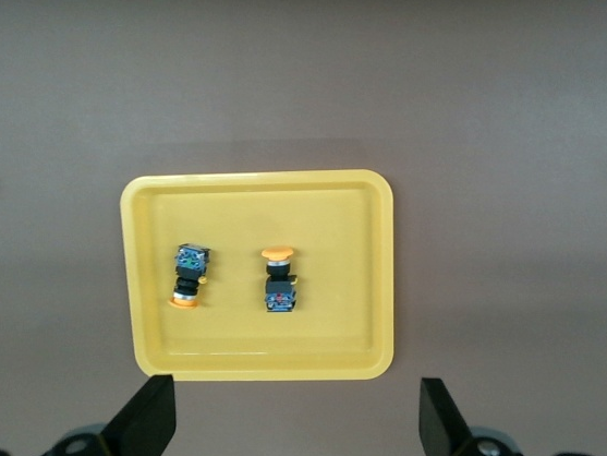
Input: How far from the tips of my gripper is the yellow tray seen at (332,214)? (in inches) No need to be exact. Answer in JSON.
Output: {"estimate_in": 15}
